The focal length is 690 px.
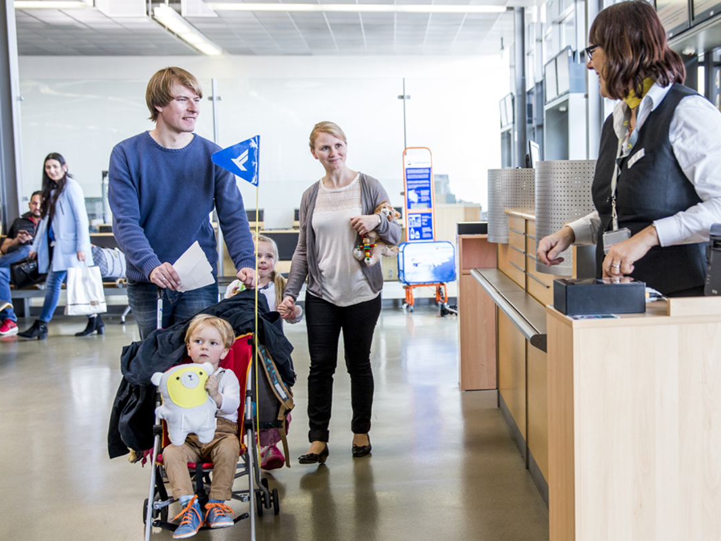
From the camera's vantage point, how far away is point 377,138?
913 cm

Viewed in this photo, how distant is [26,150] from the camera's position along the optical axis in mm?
8849

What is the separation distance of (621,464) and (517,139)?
9.04 meters

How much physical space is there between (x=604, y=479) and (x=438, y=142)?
8.51 meters

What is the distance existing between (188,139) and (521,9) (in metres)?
8.65

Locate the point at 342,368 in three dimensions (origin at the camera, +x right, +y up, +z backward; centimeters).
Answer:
(-14, -72, -509)

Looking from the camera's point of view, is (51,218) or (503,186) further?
(51,218)

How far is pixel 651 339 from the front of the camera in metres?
1.39

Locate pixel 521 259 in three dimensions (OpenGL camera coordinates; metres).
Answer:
(0.83, 0.06, -3.54)

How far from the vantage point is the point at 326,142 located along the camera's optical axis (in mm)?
2955

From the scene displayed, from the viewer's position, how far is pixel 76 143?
29.1 ft

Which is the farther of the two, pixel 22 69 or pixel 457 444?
pixel 22 69

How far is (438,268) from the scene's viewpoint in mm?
7420

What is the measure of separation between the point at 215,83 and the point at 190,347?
7103mm

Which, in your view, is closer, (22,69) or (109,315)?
(109,315)

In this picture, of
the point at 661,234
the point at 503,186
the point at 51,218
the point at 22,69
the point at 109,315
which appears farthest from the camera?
the point at 22,69

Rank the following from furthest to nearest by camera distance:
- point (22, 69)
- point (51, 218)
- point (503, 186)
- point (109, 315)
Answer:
point (22, 69) → point (109, 315) → point (51, 218) → point (503, 186)

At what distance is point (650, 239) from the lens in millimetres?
1530

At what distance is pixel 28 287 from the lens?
24.3 ft

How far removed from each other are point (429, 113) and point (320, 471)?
703 centimetres

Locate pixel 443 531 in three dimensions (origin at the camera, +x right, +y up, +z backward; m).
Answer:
(0.30, -0.93, -2.45)

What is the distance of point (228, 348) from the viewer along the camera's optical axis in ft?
7.94

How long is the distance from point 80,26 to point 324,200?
9.41 meters
